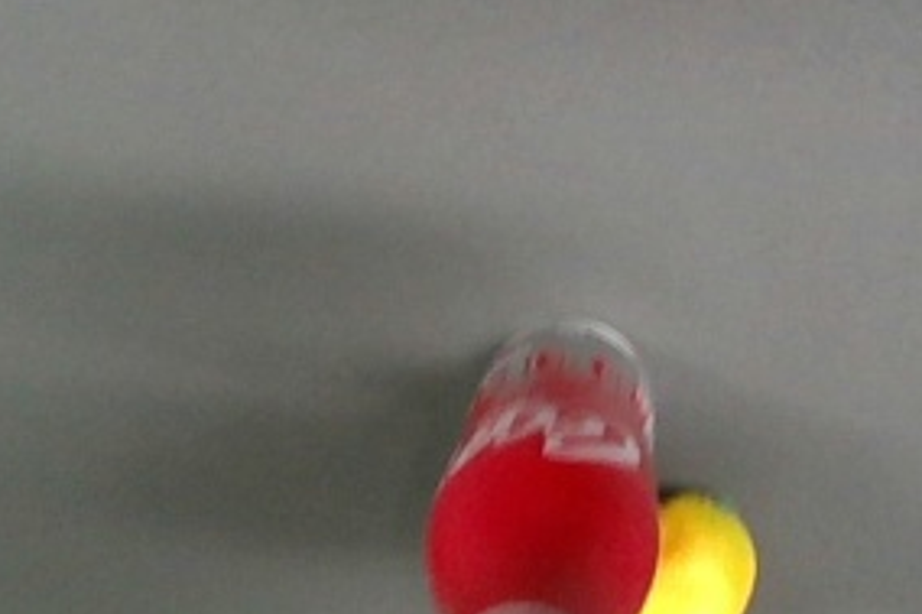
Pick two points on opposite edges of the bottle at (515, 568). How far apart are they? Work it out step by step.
True span ≈ 4.5 cm
Edges: (430, 568), (654, 568)
Span in the image = 654 - 430 = 224 px
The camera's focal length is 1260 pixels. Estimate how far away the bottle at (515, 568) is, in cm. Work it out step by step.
Depth = focal length * true span / span in the image = 1260 * 4.5 / 224 = 25.3 cm
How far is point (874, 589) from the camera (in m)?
0.381
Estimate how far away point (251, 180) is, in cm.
36.1
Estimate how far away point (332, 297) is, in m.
0.367
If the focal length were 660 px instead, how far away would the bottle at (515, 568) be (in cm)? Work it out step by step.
Depth = focal length * true span / span in the image = 660 * 4.5 / 224 = 13.3 cm
